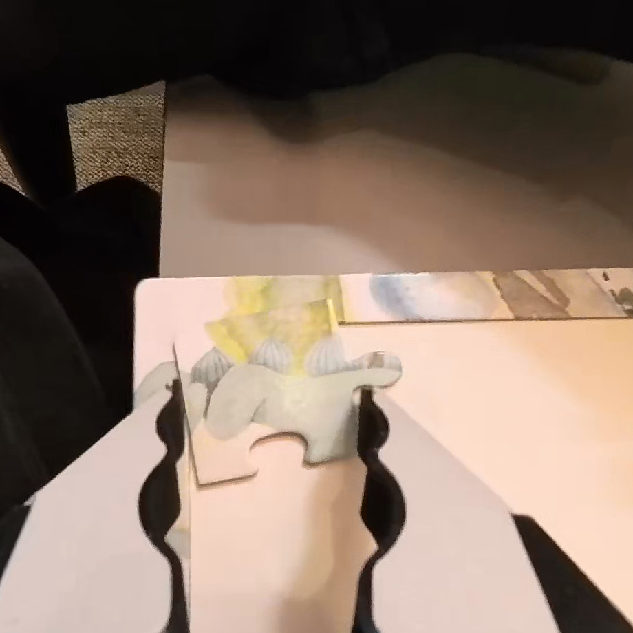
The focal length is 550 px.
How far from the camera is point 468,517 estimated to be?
0.087m

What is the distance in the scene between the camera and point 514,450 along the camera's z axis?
15.6 cm

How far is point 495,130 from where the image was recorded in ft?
0.633

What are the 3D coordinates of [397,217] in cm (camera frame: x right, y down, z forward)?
(2.3, -2.6, 18.0)

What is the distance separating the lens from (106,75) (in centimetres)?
18.2

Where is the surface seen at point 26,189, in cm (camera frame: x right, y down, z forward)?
(-20.1, -8.1, 39.5)

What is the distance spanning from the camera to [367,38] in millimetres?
168

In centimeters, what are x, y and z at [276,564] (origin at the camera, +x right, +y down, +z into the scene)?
(-1.1, 6.8, 13.8)

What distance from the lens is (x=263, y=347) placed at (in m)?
0.161

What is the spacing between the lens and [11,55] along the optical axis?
0.579 feet

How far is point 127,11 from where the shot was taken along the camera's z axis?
0.552 feet

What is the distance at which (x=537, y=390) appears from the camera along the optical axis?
0.534ft
